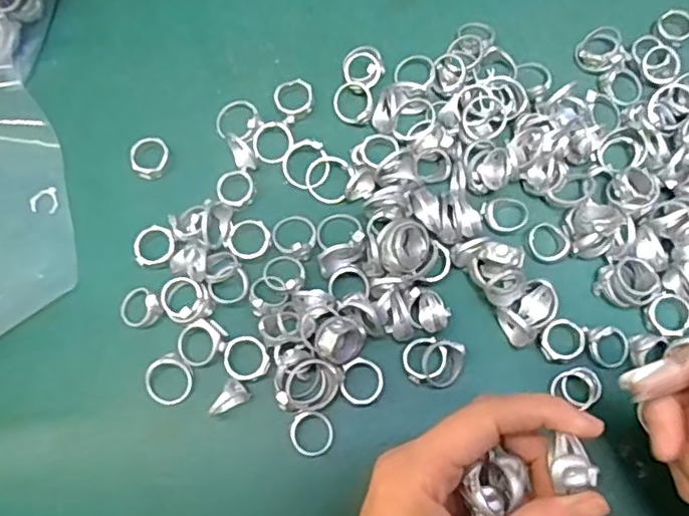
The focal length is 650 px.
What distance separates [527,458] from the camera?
244 millimetres

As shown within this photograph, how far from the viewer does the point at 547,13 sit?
0.39m

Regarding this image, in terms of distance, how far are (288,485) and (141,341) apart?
10.4 centimetres

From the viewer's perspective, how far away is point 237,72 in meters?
0.38

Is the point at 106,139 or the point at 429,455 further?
the point at 106,139

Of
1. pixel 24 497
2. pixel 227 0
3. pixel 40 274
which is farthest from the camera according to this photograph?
pixel 227 0

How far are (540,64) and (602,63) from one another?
0.03 m

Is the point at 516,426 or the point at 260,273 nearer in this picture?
the point at 516,426

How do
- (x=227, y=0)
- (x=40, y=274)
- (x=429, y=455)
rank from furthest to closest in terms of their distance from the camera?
(x=227, y=0), (x=40, y=274), (x=429, y=455)

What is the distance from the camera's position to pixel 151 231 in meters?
0.34

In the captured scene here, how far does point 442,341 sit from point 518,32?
0.635ft

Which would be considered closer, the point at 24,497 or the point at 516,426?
the point at 516,426

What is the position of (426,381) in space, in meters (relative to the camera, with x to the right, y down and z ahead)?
(0.040, 0.061, 0.320)

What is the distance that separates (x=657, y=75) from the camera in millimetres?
369

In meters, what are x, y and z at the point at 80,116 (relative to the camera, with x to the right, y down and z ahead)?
(-0.151, -0.081, 0.373)

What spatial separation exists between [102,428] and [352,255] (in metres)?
0.15

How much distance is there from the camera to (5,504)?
1.024 feet

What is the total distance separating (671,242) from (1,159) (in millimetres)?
364

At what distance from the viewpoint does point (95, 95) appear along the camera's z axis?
0.38 m

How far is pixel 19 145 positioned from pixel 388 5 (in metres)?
0.23

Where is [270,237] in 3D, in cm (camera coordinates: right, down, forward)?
(-3.9, -1.1, 34.3)

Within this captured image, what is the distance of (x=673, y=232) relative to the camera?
329 millimetres

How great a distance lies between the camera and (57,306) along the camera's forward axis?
0.34 metres
